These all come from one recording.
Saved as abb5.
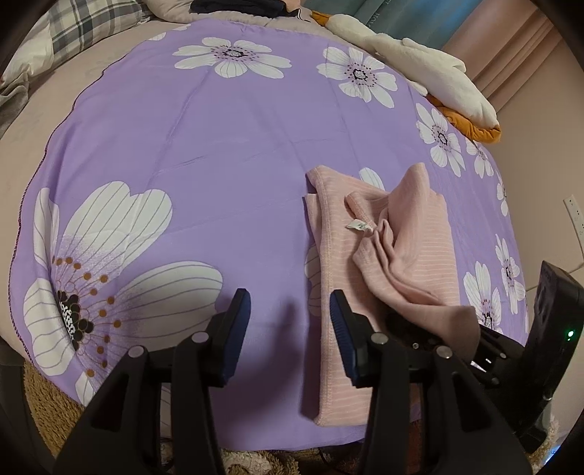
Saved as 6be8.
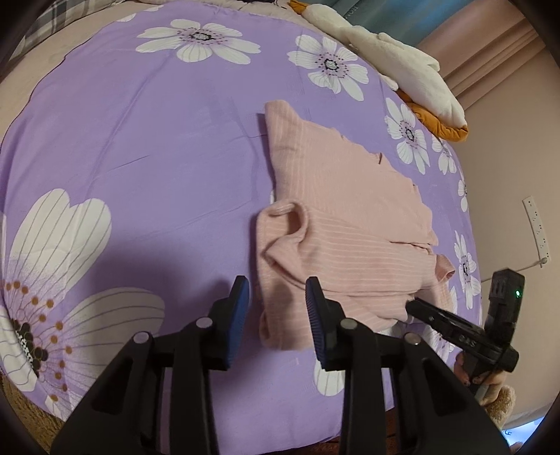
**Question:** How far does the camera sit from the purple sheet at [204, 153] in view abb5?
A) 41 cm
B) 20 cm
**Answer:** B) 20 cm

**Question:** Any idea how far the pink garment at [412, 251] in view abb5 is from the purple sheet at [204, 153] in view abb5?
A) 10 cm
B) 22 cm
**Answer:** B) 22 cm

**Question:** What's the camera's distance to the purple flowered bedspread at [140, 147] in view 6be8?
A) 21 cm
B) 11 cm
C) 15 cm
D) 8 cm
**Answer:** C) 15 cm

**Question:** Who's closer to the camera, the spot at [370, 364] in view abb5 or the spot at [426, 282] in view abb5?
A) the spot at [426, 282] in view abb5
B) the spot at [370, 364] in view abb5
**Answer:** B) the spot at [370, 364] in view abb5

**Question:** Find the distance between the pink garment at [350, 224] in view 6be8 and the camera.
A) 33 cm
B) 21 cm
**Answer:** B) 21 cm

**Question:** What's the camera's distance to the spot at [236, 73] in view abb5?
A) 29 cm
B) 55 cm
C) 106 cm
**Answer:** A) 29 cm

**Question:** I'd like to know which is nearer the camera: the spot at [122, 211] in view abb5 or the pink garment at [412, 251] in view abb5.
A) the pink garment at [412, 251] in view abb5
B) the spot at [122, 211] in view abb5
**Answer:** B) the spot at [122, 211] in view abb5

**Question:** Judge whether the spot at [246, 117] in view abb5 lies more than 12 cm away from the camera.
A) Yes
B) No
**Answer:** A) Yes

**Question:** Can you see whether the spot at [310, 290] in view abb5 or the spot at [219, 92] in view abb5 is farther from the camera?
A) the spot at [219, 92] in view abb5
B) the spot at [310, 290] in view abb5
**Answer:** A) the spot at [219, 92] in view abb5

